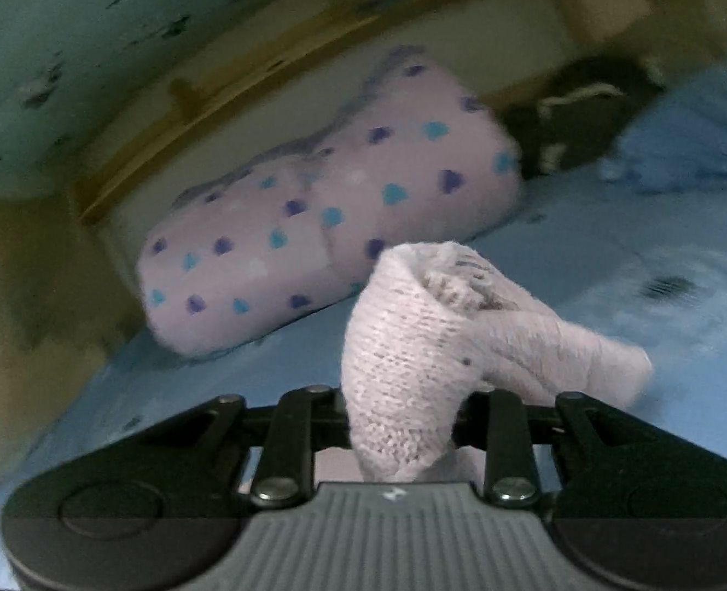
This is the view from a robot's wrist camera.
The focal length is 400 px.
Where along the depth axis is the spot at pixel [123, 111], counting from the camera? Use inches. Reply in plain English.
The z-distance from the camera to the spot at pixel [123, 111] is 47.9 inches.
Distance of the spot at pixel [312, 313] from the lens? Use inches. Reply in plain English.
In camera coordinates, the spot at pixel [312, 313] has a depth of 32.5 inches.
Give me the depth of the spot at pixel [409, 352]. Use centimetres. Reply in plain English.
From where the picture was taken, the spot at pixel [409, 352] is about 10.0 centimetres away.
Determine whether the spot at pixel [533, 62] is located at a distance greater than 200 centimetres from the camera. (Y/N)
N
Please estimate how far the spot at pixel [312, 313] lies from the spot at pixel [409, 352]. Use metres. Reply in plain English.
The actual distance between the spot at pixel [312, 313] and the spot at pixel [409, 352] is close to 0.736 metres.
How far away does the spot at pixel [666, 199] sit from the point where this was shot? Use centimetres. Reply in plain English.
The spot at pixel [666, 199] lies at roughly 44.3 centimetres from the camera.
